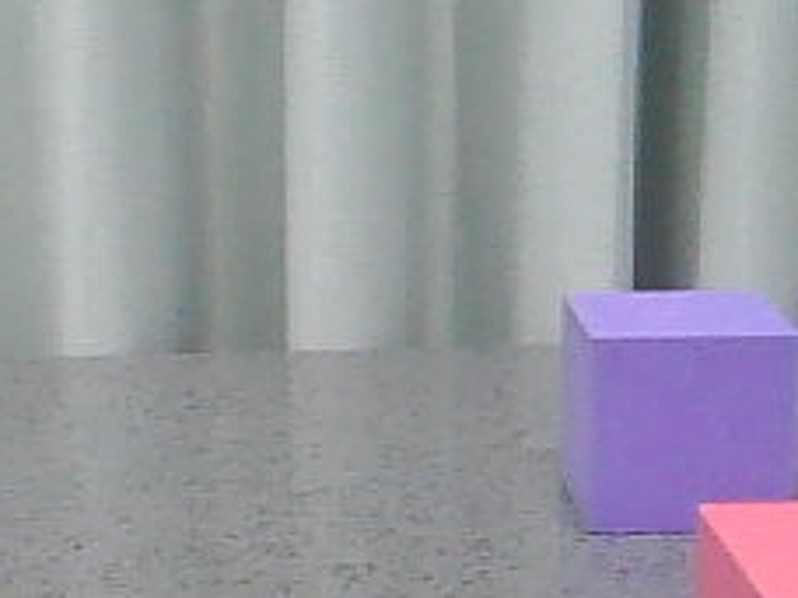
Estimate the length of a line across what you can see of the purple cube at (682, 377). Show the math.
Physical size ≈ 7.4 cm
Edge pixels: (682, 292), (682, 529)
Size in the image = 529 - 292 = 237 px
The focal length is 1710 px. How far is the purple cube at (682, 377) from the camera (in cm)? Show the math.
Depth = focal length * physical size / size in the image = 1710 * 7.4 / 237 = 53.4 cm
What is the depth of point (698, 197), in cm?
73.3
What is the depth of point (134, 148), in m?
0.700
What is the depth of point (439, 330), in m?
0.735
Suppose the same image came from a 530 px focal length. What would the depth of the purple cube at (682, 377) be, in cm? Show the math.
Depth = focal length * physical size / size in the image = 530 * 7.4 / 237 = 16.5 cm
